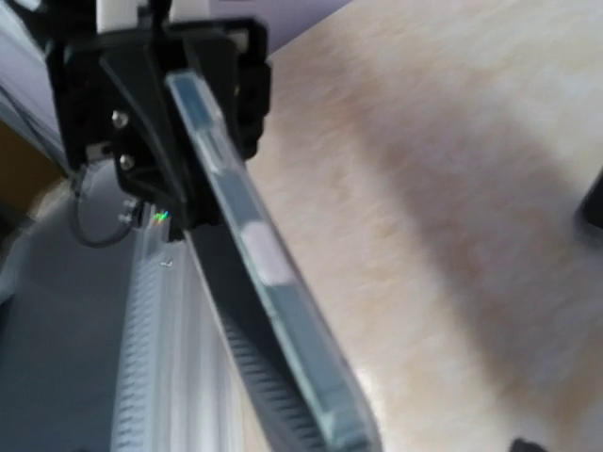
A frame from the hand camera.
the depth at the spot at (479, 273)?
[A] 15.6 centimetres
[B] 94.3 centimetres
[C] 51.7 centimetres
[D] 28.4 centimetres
[D] 28.4 centimetres

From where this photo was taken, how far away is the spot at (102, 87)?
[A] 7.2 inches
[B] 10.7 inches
[A] 7.2 inches

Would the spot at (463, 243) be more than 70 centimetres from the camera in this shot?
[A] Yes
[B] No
[B] No

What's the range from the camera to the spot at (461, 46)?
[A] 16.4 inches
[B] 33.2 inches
[A] 16.4 inches

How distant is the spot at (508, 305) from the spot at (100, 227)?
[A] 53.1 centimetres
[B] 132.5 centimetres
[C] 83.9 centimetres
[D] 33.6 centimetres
[A] 53.1 centimetres

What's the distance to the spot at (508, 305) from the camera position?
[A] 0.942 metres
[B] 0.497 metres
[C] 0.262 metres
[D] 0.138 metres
[C] 0.262 metres

